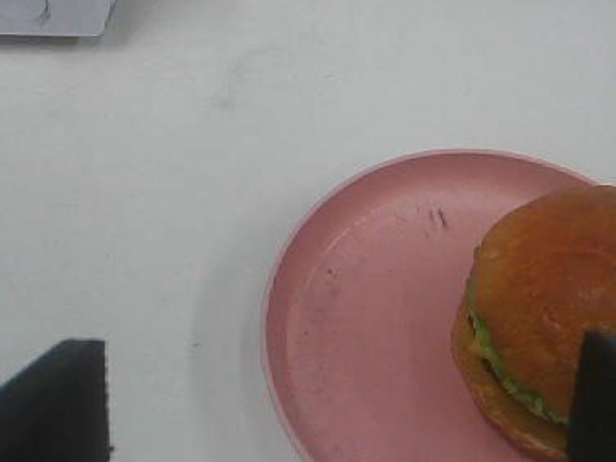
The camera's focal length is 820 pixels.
Tool tip moves 40 cm along its heading. Still short of the glossy golden-brown burger afterwards?
=> no
What's the remaining forward stroke to the pink plate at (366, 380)? Round it.
=> 22 cm
How far to the left or right of where the gripper is pointing is the glossy golden-brown burger? Round it.
=> right: 10 cm
